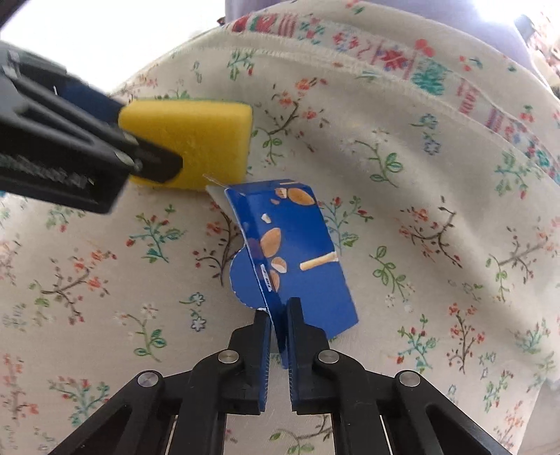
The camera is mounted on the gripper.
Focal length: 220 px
- blue snack box position in the image: (297, 252)
- dist the spot at pixel (273, 49) to the spot at pixel (137, 208) (centimeters): 15.4
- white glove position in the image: Not visible
- depth at the spot at pixel (126, 366) (centimeters): 9.6
